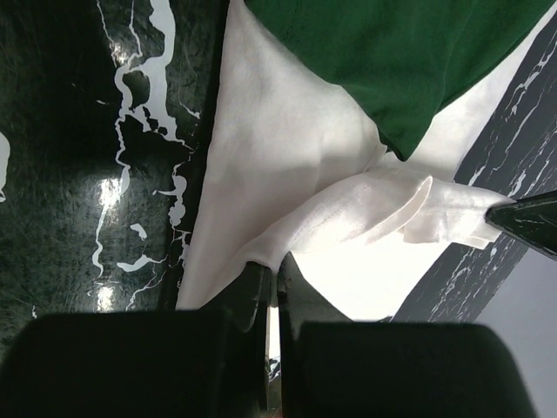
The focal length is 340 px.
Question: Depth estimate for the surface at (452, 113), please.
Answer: Roughly 242 mm.

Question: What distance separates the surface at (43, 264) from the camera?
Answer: I'd estimate 147 mm.

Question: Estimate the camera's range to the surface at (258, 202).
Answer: 184 mm, roughly.

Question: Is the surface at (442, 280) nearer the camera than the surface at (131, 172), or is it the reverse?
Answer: The surface at (131, 172) sits closer.

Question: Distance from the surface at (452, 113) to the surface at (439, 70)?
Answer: About 63 mm.

